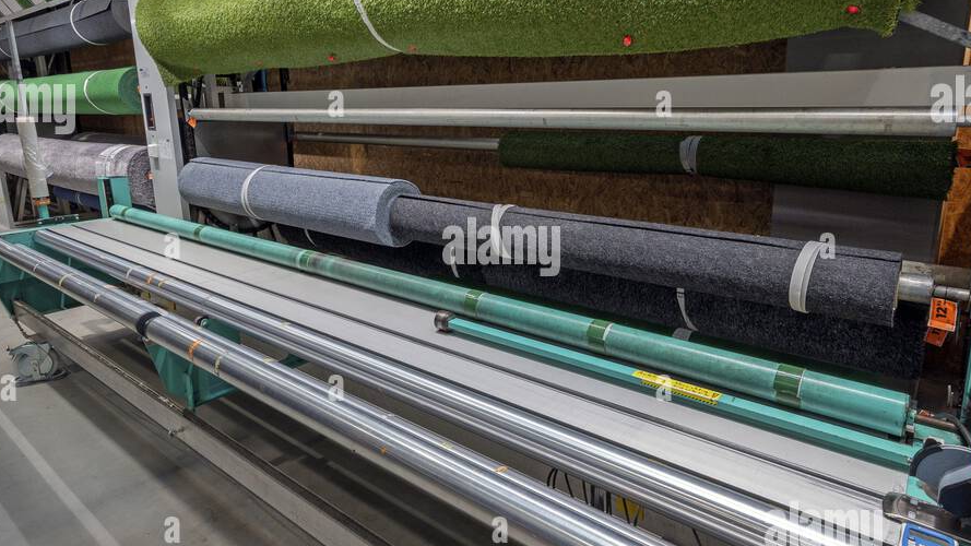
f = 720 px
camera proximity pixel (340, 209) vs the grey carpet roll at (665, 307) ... the grey carpet roll at (665, 307)
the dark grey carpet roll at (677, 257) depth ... 265 centimetres
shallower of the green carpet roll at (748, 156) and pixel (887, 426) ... pixel (887, 426)
